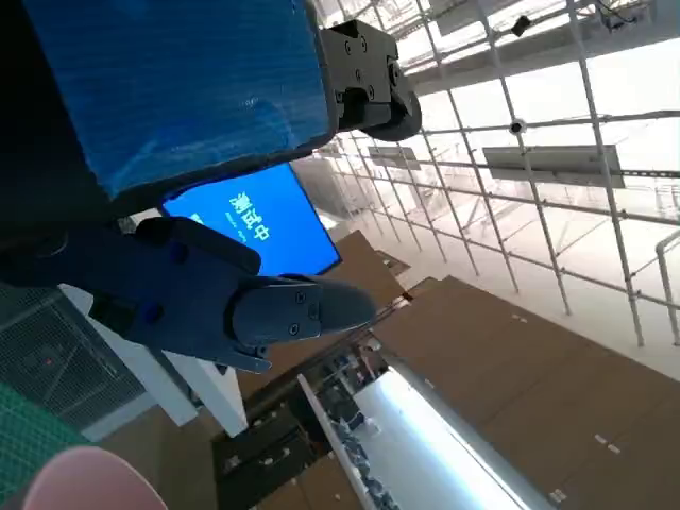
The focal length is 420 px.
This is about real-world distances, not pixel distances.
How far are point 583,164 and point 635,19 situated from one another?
99.6cm

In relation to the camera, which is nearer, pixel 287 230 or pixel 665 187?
pixel 287 230

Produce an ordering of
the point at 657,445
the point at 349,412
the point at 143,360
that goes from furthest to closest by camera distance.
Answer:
the point at 349,412, the point at 657,445, the point at 143,360

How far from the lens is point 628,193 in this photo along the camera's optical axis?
2.614 metres

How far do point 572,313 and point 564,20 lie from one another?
6.351 feet

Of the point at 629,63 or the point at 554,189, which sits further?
the point at 554,189

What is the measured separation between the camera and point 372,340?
3.124 m

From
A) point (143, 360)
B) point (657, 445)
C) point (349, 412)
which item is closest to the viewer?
point (143, 360)

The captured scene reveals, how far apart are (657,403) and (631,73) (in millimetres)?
1725

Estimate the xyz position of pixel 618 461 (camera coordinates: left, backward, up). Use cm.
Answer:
(-129.2, -190.2, -94.0)

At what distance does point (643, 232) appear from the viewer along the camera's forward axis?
2.641 m

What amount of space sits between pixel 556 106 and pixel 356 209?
3.196 meters

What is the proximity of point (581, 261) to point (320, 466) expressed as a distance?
7.810 ft

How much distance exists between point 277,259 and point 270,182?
8.31 inches

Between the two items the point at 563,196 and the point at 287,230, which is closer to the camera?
the point at 287,230

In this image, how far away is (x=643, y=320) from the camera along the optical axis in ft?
8.654

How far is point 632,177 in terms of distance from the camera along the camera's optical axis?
254.4 cm

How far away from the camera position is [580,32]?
219.7 centimetres

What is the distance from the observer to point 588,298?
119.08 inches

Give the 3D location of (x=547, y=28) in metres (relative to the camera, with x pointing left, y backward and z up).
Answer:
(-1.232, -2.429, 1.353)

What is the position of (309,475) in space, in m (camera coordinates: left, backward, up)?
(0.158, -2.270, -1.193)

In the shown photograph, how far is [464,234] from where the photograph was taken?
420.3 cm

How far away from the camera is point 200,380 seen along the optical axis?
3.131ft
